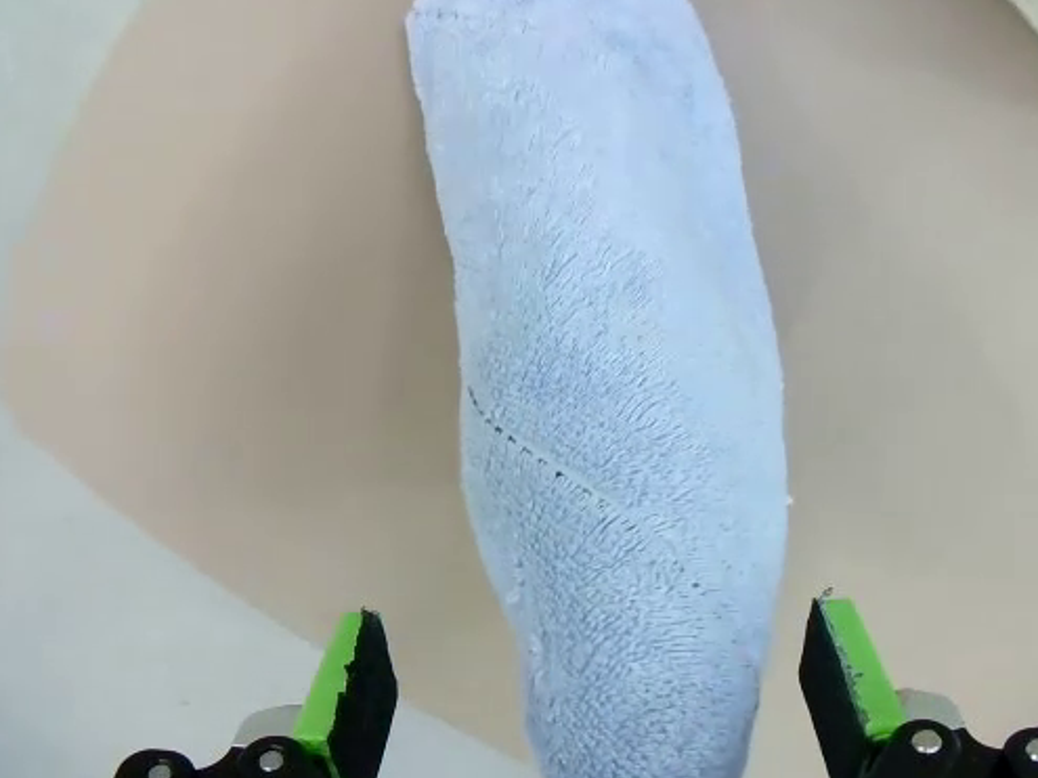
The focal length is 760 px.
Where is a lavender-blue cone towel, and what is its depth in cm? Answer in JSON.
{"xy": [623, 391], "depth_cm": 13.7}
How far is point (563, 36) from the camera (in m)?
0.169
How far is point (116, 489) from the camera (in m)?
0.284
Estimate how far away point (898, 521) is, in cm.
29.6
